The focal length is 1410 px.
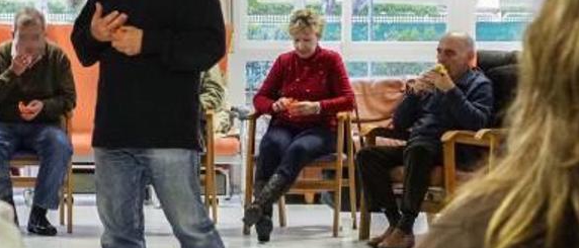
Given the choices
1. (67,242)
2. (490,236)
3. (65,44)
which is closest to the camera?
(490,236)

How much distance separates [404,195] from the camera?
7084 millimetres

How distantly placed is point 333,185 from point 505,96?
1045mm

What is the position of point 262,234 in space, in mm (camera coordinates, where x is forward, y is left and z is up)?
(7257, 138, -567)

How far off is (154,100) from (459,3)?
579cm

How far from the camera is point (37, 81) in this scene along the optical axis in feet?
24.4

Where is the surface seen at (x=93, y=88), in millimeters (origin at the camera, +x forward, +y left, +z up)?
(8653, 1205, 218)

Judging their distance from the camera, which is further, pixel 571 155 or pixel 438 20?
pixel 438 20

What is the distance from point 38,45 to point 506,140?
20.1ft

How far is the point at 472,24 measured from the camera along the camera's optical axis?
9.93 meters

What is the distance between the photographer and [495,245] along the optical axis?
132cm

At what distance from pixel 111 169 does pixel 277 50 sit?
5.31 m

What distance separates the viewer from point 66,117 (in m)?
7.52

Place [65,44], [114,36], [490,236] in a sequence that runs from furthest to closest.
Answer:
[65,44]
[114,36]
[490,236]

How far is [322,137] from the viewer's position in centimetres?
759

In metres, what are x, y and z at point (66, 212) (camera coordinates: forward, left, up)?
(8.10, 1.29, -0.51)

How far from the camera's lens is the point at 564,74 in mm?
1358

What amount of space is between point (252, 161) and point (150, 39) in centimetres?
350

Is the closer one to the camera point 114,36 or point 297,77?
point 114,36

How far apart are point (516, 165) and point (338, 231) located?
620 centimetres

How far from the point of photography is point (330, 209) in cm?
864

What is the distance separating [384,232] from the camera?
24.7 ft

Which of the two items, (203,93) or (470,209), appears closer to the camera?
(470,209)
